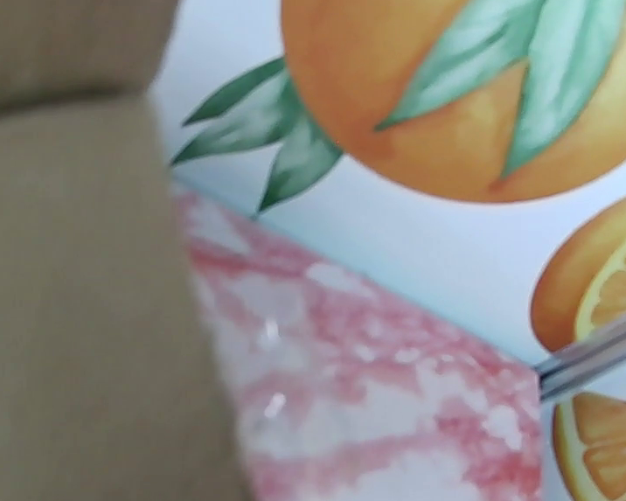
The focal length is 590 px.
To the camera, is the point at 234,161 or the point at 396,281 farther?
the point at 396,281

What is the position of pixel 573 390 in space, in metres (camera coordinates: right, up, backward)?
(0.277, -0.142, -0.555)

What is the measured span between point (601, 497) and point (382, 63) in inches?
16.76

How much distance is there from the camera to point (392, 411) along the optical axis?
0.422 m

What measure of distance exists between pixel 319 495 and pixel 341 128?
0.247 meters

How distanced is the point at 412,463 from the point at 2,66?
404mm

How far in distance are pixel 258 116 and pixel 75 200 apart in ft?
1.100

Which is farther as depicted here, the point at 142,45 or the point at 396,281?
the point at 396,281

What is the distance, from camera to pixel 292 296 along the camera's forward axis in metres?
0.427

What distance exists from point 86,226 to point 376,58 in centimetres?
30.9

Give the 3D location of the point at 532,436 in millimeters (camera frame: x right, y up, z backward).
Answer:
(208, -171, -499)

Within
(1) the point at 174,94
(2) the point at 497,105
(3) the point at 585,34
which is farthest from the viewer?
(1) the point at 174,94

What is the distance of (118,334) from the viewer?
84mm

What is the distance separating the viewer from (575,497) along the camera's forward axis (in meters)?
0.485

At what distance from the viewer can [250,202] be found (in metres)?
0.464

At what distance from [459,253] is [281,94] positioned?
20.0 centimetres

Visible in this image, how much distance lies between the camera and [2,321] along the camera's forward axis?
0.068 metres

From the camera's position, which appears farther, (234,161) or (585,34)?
(234,161)

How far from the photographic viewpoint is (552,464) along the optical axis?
53.3 centimetres

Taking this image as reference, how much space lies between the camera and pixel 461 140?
0.393 meters

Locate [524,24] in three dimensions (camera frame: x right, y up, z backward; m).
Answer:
(0.130, 0.140, -0.319)

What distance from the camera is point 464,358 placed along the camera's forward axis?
1.636 feet

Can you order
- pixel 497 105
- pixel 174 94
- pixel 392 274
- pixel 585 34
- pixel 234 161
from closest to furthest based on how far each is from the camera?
pixel 585 34 < pixel 497 105 < pixel 174 94 < pixel 234 161 < pixel 392 274
